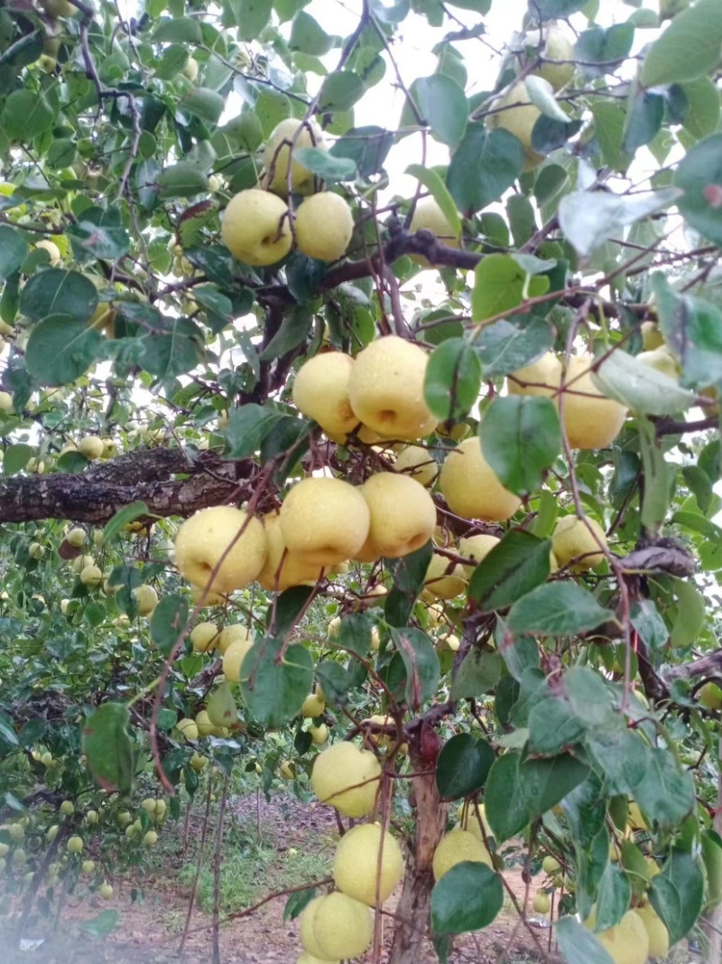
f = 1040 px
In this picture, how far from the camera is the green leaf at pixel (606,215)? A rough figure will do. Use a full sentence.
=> The camera sees the green leaf at pixel (606,215) at a depth of 67 cm.
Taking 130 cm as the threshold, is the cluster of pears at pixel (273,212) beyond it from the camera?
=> No.
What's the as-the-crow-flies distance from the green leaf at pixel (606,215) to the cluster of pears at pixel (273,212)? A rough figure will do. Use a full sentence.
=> A string stretched from the green leaf at pixel (606,215) to the cluster of pears at pixel (273,212) would measure 38 cm.
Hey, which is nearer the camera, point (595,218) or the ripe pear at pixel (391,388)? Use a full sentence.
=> From the camera's viewpoint, the closer of point (595,218) and the ripe pear at pixel (391,388) is point (595,218).
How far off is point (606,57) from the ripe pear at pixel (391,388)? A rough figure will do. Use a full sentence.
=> The direct distance between the ripe pear at pixel (391,388) and point (606,57) works out to 43 cm.
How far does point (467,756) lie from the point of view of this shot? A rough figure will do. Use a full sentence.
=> The z-distance from the camera to point (467,756) is 99 cm.
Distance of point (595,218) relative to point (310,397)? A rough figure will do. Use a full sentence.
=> Between point (310,397) and point (595,218), the distance is 30 cm.
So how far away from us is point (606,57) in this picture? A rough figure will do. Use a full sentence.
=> Point (606,57) appears at a camera distance of 99 cm.
